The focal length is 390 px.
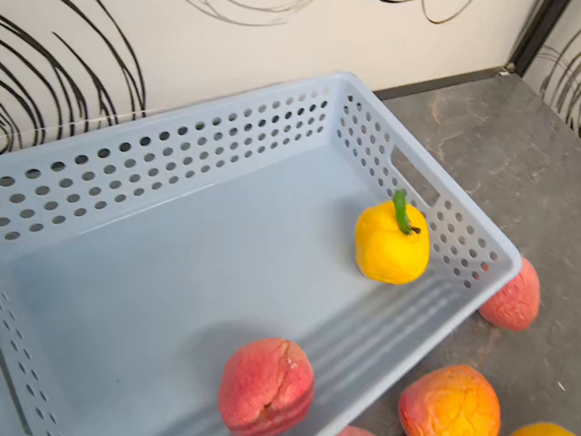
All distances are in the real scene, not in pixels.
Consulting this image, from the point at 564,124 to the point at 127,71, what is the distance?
1.973 ft

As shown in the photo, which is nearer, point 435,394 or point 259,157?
point 435,394

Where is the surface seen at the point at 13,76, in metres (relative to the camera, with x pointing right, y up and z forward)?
(-0.223, 0.108, 0.383)

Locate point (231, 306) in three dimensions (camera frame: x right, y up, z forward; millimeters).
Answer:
(-45, -69, 332)

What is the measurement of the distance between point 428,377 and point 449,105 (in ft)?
1.322

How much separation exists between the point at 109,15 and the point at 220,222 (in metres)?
0.187

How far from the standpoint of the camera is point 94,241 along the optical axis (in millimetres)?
351

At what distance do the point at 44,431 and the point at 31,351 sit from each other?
0.220 feet

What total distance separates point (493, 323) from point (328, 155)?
24.1 cm

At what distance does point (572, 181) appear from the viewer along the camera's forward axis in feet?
1.588

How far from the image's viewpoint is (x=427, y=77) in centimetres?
60.3

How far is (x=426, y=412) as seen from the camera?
9.74 inches

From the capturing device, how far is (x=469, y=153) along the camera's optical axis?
0.489 meters

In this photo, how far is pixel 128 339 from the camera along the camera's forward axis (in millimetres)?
312

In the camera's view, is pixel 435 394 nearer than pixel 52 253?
Yes

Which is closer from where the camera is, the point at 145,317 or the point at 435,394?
the point at 435,394

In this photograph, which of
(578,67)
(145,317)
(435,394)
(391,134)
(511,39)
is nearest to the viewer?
(435,394)

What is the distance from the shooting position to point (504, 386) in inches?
12.35

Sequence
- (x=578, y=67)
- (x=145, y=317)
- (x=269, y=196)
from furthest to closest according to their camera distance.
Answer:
(x=578, y=67)
(x=269, y=196)
(x=145, y=317)

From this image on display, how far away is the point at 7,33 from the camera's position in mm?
362

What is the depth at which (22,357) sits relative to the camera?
271mm

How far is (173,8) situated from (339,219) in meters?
0.237

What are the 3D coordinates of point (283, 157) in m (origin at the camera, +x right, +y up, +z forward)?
(-0.003, 0.059, 0.430)
